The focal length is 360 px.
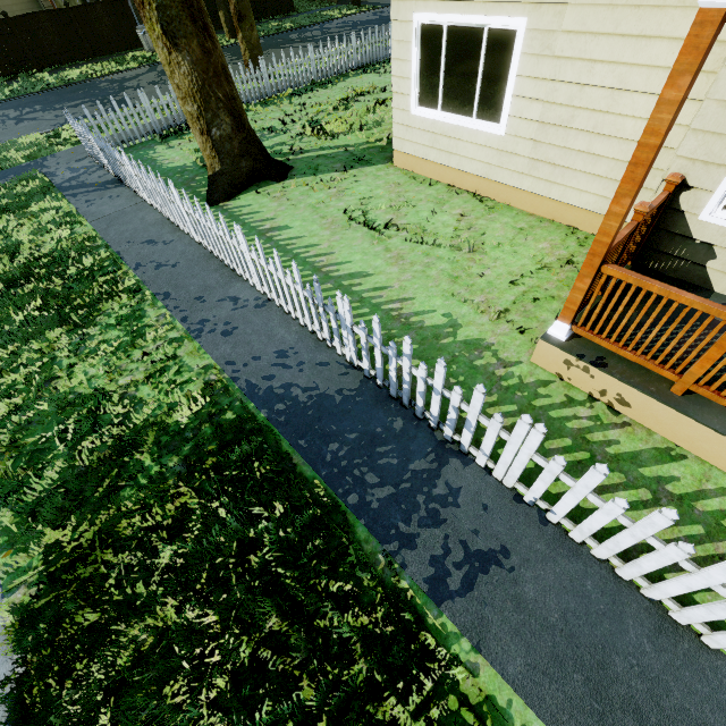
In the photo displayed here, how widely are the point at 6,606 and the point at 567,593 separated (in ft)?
15.9

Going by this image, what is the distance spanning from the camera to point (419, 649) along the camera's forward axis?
2.75 m

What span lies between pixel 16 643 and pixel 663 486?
583 centimetres

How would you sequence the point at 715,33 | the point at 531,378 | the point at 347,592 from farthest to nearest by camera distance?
the point at 531,378, the point at 347,592, the point at 715,33

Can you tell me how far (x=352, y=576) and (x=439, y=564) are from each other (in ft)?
2.47

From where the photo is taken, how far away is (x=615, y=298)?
3.35 metres

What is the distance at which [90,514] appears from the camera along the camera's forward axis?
3670mm

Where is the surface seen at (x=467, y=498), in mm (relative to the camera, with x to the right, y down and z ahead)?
(988, 1276, 3418)

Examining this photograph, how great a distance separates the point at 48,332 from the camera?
18.1 ft

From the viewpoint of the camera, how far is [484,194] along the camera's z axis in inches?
265

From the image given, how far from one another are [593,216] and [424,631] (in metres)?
6.00

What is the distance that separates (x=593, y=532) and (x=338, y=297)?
3.05 meters

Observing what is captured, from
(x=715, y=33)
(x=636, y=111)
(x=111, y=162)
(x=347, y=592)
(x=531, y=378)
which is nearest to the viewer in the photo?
(x=715, y=33)

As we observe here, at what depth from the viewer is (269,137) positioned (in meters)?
9.76

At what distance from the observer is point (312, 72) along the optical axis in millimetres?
13000

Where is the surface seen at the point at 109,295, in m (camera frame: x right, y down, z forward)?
(-4.10, -1.09, 5.86)

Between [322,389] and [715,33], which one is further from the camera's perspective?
[322,389]

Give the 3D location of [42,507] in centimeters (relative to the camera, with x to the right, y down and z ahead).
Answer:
(-336, 152, 380)

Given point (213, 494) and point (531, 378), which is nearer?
point (213, 494)

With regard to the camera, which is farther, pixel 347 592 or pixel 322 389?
pixel 322 389

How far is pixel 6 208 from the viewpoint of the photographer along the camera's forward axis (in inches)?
336

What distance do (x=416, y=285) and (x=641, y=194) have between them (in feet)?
10.7

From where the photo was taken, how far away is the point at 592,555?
3.04m
